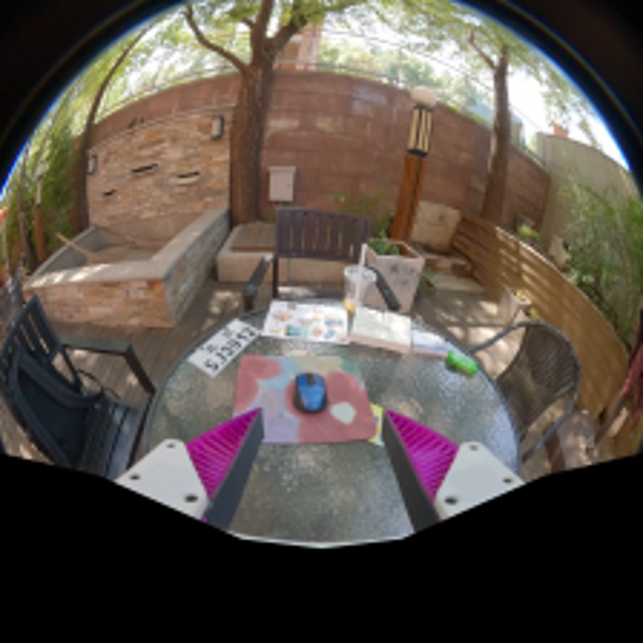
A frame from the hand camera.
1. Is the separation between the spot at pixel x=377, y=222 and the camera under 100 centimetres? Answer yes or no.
no
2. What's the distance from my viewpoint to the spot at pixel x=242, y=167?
It's roughly 241 centimetres from the lens.
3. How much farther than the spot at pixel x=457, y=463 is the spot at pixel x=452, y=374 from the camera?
46 centimetres.
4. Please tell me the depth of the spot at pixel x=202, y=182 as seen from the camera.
Roughly 251 centimetres from the viewpoint.
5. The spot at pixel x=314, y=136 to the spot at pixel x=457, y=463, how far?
~341 centimetres
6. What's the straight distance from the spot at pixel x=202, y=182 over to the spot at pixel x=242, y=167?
Around 58 centimetres.
